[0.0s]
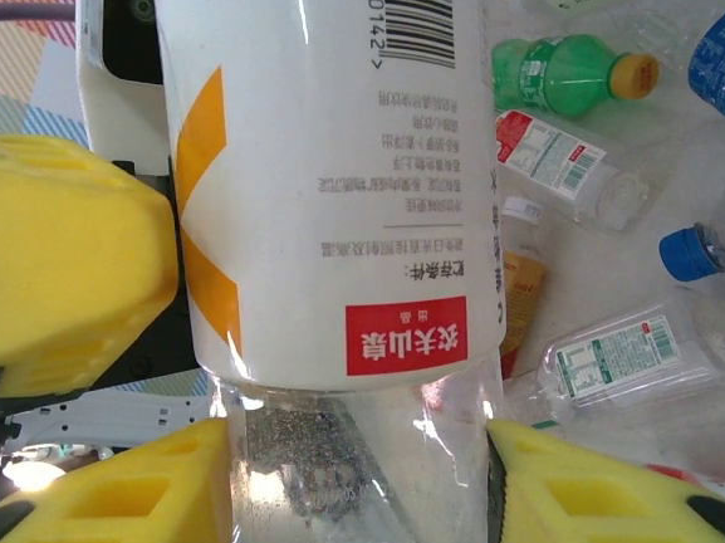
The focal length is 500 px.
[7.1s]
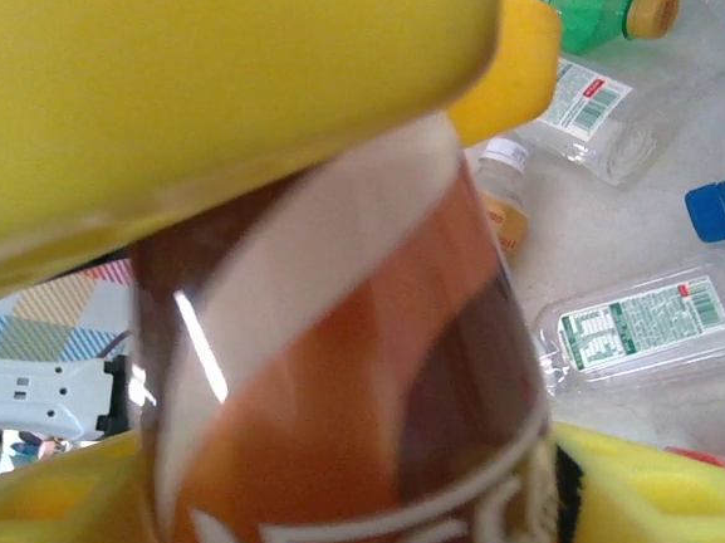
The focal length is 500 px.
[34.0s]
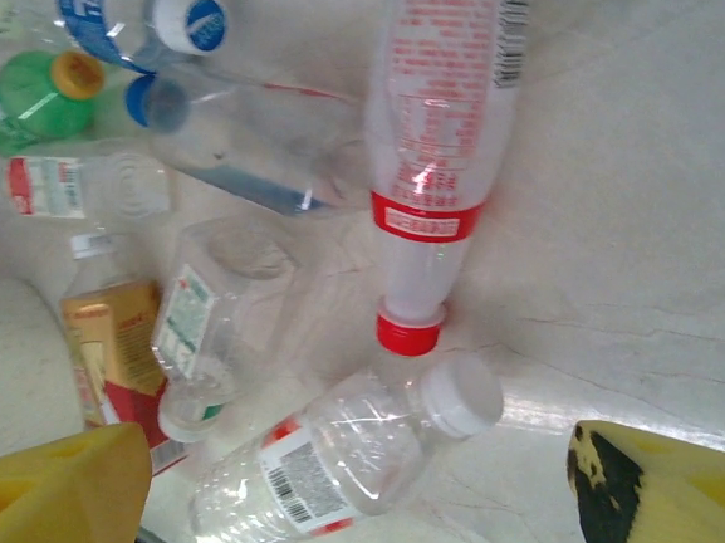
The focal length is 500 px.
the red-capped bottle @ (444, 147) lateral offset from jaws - 30 millimetres to the right
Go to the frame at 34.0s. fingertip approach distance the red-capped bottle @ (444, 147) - 97 millimetres
